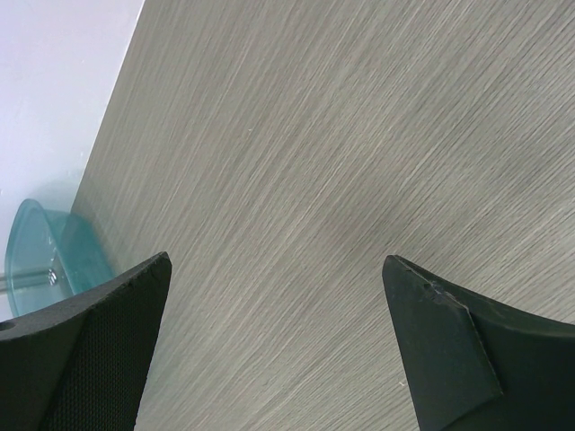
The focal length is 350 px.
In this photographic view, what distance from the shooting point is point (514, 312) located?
0.09 m

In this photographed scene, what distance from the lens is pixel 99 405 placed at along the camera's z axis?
0.296ft

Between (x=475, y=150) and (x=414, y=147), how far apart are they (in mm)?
41

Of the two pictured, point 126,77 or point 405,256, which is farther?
point 126,77

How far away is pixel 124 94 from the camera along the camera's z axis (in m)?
0.50

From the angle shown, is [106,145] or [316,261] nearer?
[316,261]

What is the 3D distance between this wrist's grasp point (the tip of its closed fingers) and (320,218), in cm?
16.5

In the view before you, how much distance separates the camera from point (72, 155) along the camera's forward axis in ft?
1.83

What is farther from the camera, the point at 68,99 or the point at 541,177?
the point at 68,99

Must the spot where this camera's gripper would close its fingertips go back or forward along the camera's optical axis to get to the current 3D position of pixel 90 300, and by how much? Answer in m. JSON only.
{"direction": "back", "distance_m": 0.055}

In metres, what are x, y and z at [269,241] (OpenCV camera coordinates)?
(-0.018, 0.024, 0.347)

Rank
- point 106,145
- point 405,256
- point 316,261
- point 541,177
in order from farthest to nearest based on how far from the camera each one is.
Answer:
point 106,145
point 316,261
point 405,256
point 541,177

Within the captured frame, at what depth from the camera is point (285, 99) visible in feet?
1.07

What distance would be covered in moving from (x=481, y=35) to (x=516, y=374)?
9.23 inches

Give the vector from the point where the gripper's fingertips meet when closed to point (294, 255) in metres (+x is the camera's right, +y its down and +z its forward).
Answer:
(0.009, 0.017, 0.181)

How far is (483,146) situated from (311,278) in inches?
6.83

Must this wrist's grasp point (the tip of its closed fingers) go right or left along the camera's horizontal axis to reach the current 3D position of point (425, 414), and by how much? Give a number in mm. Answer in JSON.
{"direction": "right", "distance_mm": 46}

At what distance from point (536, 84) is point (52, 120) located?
1.873ft

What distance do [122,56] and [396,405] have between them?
1.767 feet

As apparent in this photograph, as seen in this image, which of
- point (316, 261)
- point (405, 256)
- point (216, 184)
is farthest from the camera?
point (216, 184)

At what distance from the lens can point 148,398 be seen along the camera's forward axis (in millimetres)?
502

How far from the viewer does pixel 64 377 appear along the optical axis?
75mm

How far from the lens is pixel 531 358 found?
0.06 meters

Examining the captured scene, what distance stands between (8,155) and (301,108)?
0.45 m

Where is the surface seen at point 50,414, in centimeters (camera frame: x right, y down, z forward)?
(-4.9, 4.1, 7.2)

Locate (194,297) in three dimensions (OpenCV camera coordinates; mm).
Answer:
(-113, 97, 425)

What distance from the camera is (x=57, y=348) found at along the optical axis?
0.07 metres
